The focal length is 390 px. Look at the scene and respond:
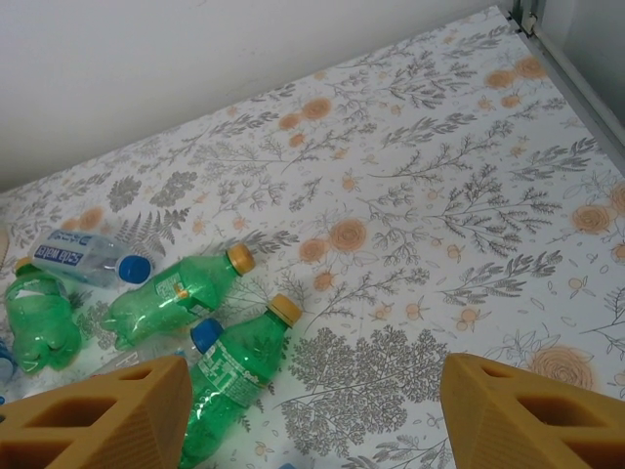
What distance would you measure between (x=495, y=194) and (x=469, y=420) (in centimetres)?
34.1

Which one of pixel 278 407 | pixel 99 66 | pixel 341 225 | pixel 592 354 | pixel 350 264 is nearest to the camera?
pixel 592 354

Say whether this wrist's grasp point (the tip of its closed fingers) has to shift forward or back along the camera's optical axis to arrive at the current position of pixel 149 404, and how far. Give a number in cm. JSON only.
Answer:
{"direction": "back", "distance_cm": 2.0}

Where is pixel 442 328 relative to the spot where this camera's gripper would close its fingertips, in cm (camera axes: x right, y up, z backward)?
(11.2, -4.8, -24.0)

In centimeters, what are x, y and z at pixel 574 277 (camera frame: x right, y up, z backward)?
(21.9, -3.6, -32.0)

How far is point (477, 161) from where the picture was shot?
0.401 m

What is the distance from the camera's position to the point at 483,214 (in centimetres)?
37.1

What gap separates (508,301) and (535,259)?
0.047m

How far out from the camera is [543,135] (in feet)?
1.283

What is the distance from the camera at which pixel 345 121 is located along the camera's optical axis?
0.487 meters

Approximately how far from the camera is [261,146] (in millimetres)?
514

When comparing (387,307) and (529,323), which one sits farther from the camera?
(387,307)

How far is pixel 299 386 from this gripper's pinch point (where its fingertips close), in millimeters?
275

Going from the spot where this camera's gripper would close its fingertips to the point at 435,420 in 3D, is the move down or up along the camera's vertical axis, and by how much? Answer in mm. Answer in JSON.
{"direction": "down", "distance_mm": 114}

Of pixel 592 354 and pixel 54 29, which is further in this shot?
pixel 54 29

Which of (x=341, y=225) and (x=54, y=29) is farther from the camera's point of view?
(x=54, y=29)

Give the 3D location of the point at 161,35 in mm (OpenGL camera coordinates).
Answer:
(-212, 276, -532)

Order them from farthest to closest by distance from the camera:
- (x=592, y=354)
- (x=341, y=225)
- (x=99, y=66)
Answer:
(x=99, y=66) → (x=341, y=225) → (x=592, y=354)

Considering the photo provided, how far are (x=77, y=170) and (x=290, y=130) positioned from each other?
0.373 m

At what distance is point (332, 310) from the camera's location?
1.224 feet

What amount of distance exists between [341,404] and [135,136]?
567 mm

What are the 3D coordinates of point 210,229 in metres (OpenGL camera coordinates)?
(-0.127, 0.006, -0.472)

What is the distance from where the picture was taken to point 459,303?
33.9cm

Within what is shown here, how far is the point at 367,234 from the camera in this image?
401mm

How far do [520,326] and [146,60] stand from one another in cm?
58.2

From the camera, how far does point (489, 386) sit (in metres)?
0.073

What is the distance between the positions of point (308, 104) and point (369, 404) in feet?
1.253
